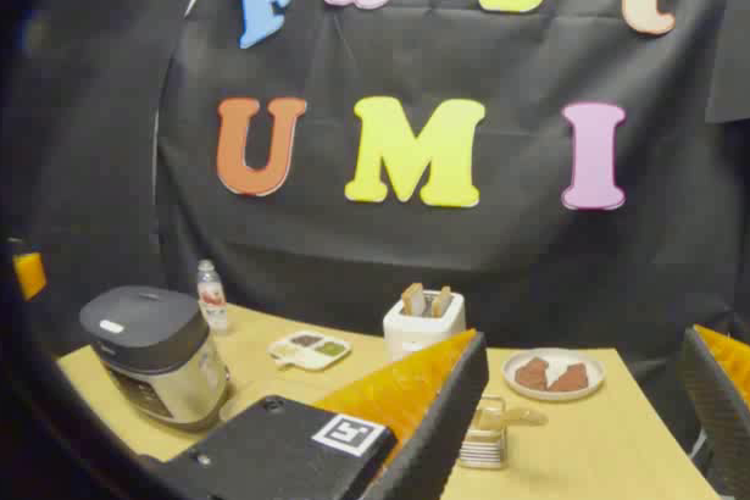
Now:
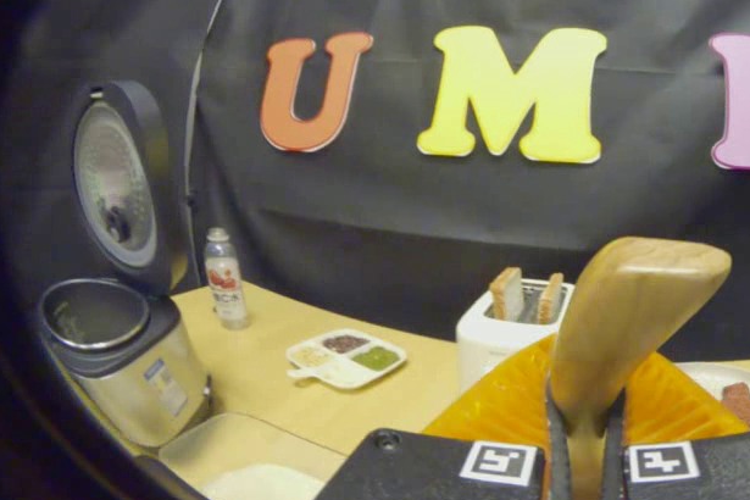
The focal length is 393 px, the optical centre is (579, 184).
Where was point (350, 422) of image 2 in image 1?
[322, 390]
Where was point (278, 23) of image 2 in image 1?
[225, 80]
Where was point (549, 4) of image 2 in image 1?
[443, 76]
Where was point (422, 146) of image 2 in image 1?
[348, 194]
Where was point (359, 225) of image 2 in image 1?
[304, 253]
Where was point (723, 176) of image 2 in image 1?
[574, 213]
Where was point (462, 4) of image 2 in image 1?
[375, 74]
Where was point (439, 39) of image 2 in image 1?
[358, 108]
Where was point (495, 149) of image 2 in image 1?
[402, 196]
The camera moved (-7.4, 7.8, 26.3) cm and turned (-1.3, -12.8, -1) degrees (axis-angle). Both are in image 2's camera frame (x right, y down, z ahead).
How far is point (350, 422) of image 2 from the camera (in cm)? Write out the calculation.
In image 1: (322, 390)
Lens distortion: too large to triangulate
Depth ≈ 30.8 cm
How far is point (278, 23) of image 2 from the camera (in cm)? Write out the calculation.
In image 1: (225, 80)
Lens distortion: too large to triangulate
Depth ≈ 67.3 cm
